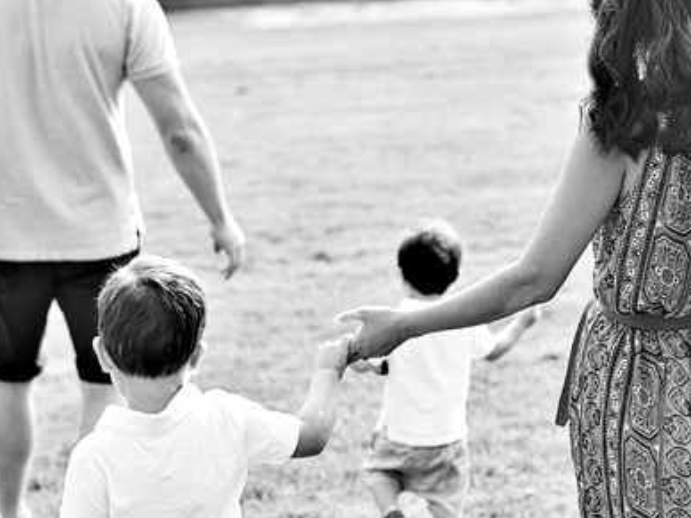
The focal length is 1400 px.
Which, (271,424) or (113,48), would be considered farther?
(113,48)

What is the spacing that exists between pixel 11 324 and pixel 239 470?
6.07ft

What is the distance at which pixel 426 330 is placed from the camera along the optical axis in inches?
111

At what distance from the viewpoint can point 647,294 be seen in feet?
8.62

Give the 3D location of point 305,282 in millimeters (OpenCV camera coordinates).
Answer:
(-211, 123, 7522)

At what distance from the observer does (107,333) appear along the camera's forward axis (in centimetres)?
265

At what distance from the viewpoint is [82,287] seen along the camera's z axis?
4.28 m

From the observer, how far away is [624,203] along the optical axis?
2616 mm

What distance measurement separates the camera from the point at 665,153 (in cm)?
254

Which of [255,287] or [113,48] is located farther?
[255,287]

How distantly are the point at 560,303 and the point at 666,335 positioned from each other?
14.5 feet

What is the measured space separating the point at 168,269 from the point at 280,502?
2173mm

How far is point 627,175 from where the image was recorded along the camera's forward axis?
2.60m

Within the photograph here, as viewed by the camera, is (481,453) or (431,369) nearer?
(431,369)

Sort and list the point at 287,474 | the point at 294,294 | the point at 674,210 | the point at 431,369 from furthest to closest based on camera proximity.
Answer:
1. the point at 294,294
2. the point at 287,474
3. the point at 431,369
4. the point at 674,210

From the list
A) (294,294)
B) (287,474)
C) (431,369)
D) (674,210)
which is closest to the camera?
(674,210)

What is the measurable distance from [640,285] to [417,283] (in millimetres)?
1477

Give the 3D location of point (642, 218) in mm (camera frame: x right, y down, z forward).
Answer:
(552, -76, 2585)

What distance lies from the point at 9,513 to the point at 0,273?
81 centimetres

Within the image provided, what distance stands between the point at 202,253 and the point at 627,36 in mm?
5981

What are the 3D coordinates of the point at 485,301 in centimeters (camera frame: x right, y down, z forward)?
(28, 8, 276)

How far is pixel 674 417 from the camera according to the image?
264cm

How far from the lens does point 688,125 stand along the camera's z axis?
2.50m
